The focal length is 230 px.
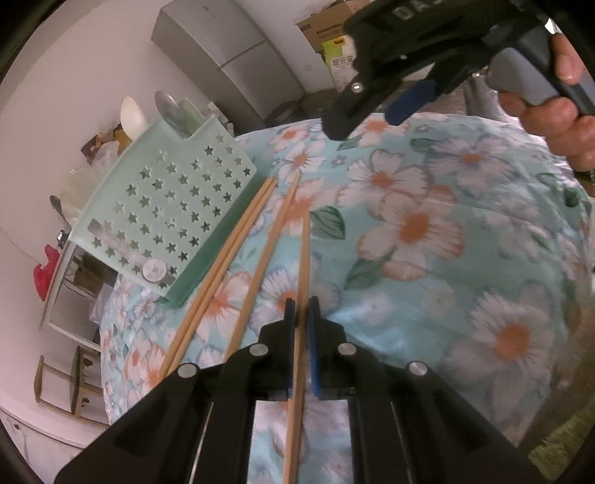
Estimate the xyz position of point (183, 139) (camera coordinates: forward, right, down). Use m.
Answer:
(0.166, -0.100, -0.098)

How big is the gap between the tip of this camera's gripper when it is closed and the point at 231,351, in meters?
0.058

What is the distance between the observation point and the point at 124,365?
0.212 metres

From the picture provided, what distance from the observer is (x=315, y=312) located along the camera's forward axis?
0.104 m

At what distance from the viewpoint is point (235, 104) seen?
169.0 centimetres

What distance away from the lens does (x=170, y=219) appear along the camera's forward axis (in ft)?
0.603

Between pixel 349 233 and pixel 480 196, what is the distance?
0.306 ft

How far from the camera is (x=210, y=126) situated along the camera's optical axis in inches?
7.22

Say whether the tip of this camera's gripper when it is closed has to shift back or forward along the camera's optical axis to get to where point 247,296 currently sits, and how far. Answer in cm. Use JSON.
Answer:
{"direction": "forward", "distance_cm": 3.3}

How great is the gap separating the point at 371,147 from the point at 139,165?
20.3 centimetres

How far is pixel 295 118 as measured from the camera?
1.410 metres

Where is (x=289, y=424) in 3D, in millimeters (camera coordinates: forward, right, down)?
(95, -5, 91)

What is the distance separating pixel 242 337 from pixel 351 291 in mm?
81

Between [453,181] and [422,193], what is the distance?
25mm

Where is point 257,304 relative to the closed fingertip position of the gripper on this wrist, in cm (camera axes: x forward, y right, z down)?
(2.6, -2.8, 0.4)

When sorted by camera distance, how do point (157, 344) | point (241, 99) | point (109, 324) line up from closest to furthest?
point (157, 344) < point (109, 324) < point (241, 99)

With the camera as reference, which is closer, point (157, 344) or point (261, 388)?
point (261, 388)

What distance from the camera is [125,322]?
0.256 meters

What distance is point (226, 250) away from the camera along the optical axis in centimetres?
20.3

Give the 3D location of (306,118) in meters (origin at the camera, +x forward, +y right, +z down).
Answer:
(1.441, 0.064, -0.936)

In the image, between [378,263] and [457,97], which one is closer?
[378,263]

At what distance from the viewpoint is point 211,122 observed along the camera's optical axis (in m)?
0.183

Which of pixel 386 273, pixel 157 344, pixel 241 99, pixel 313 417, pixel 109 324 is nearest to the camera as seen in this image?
pixel 313 417

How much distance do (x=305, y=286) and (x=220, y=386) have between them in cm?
9.2

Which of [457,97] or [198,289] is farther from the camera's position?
[457,97]

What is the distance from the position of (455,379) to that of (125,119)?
0.962 feet

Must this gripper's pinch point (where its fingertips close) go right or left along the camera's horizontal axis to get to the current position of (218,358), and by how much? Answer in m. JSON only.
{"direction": "left", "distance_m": 0.057}
